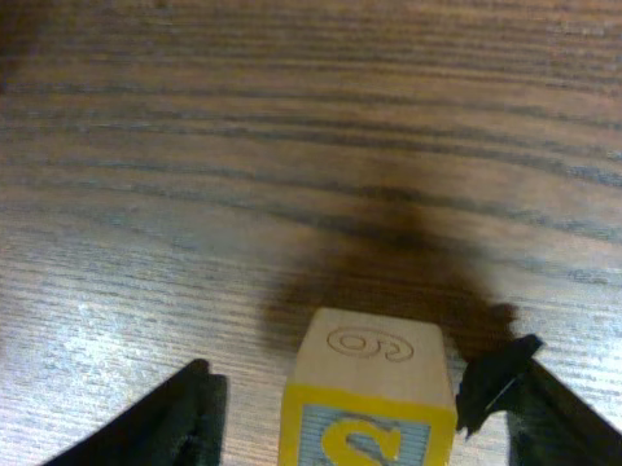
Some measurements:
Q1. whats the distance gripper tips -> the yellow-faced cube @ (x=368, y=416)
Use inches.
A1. 0.9

